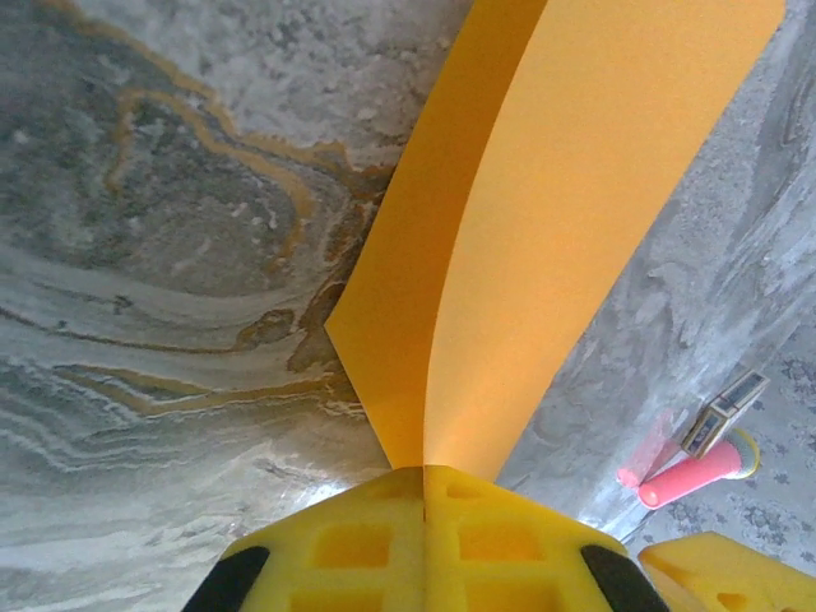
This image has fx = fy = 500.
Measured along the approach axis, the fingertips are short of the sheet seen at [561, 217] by 2.4 centimeters.
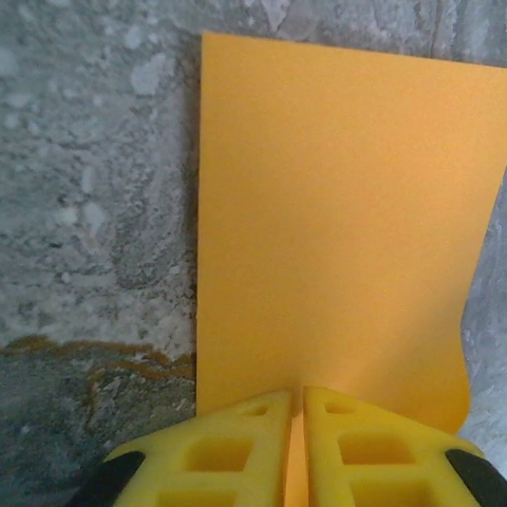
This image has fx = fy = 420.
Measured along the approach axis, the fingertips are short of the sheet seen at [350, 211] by 0.9 centimeters.
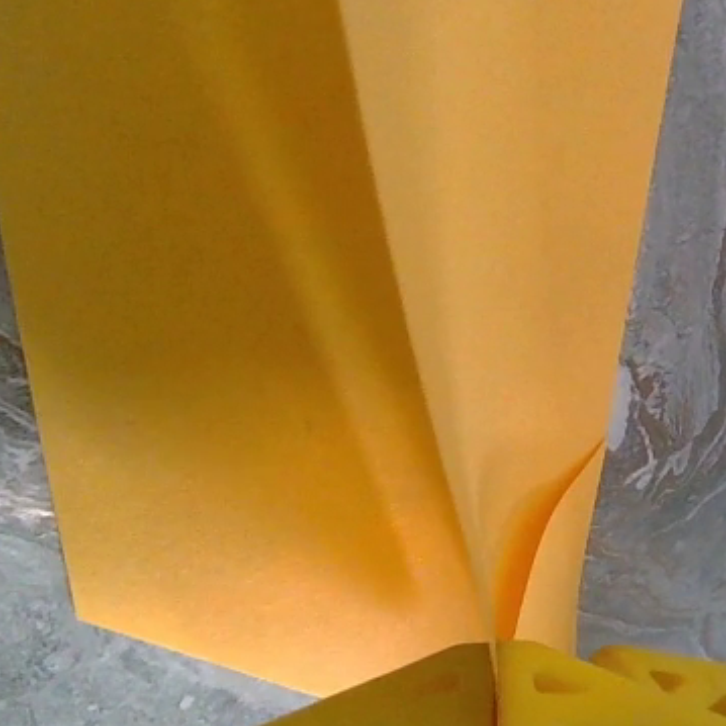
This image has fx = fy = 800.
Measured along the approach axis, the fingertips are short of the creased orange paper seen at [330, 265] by 2.5 centimeters.
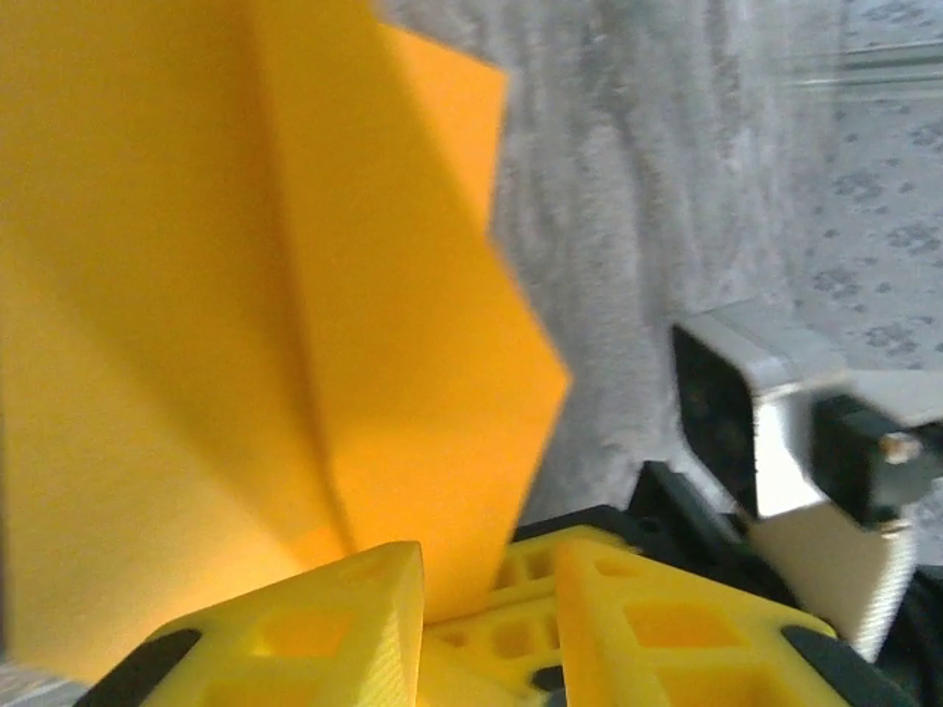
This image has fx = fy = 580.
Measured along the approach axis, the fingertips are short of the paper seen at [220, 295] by 1.9 centimeters.
